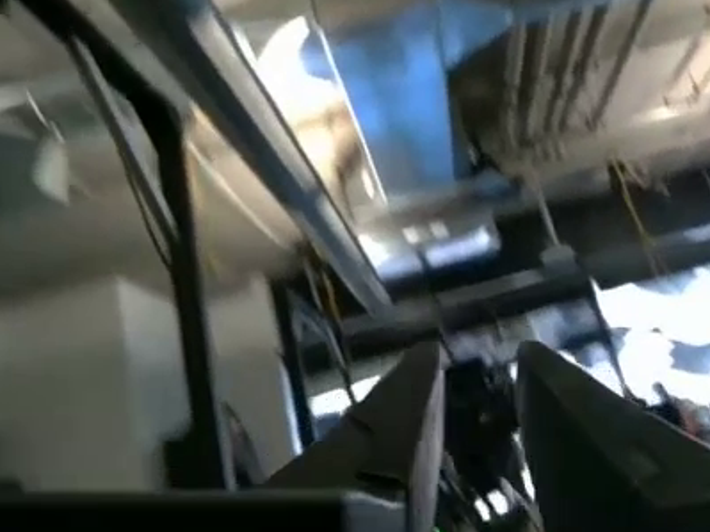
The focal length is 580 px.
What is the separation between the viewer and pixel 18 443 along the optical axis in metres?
3.366

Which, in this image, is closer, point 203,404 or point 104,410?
point 203,404

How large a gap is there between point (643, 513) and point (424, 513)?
30mm

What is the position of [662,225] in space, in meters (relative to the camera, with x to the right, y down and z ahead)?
(2.319, -0.313, 4.084)

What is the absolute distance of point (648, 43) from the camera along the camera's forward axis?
8.637 ft

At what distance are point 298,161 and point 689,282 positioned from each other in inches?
133.24

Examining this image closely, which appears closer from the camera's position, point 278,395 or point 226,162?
point 226,162

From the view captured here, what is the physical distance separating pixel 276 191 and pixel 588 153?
233.6 centimetres

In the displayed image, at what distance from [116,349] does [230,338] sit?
27.55 inches

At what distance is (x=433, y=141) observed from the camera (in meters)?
2.623

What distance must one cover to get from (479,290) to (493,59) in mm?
2071

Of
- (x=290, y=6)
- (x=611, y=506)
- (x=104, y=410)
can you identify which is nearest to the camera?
(x=611, y=506)

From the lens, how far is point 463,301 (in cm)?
422.9

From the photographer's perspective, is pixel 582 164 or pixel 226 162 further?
pixel 582 164

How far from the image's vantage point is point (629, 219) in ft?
13.594

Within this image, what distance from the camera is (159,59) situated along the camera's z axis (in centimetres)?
134.2

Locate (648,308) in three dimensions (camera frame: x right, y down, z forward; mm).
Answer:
(2157, 312, 3988)

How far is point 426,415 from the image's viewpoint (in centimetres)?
7.5

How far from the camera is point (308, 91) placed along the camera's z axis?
2123 mm

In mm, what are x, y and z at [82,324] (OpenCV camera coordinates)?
(-1527, 336, 3523)

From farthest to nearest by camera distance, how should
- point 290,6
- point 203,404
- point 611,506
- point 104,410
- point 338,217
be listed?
1. point 104,410
2. point 338,217
3. point 290,6
4. point 203,404
5. point 611,506

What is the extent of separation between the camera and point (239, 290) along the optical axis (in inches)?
158.15

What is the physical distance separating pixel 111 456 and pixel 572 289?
10.281ft
